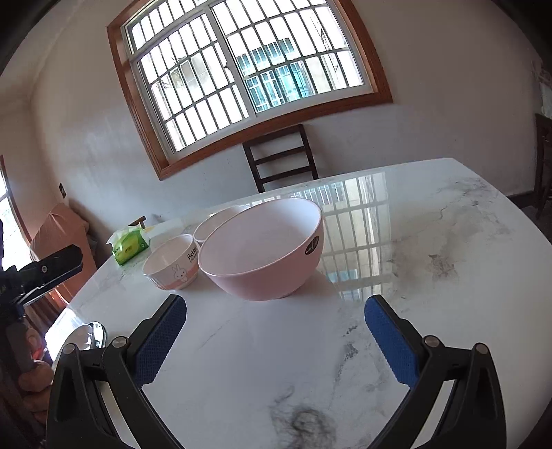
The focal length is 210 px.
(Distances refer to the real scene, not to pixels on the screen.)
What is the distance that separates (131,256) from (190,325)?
490 mm

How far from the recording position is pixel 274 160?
43.88 inches

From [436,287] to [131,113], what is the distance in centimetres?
172.1

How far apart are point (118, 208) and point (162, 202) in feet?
1.965

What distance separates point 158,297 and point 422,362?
16.04 inches

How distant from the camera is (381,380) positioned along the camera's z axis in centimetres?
12.7

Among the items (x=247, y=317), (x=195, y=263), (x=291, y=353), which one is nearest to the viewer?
(x=291, y=353)

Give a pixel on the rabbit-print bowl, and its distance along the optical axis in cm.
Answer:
[173, 264], 29.5 cm

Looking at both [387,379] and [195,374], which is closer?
[387,379]

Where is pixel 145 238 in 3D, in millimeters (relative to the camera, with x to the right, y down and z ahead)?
(-439, 11, 623)

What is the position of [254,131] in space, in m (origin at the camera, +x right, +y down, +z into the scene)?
(-0.114, -0.559, 1.047)

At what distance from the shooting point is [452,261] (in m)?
0.187

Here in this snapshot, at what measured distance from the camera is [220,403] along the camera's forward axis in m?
0.152

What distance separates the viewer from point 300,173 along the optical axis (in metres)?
1.099

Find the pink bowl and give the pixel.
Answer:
(262, 249)

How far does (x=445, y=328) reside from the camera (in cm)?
13.4

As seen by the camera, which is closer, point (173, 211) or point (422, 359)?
point (422, 359)

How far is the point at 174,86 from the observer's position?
1127mm

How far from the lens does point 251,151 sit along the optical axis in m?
1.092
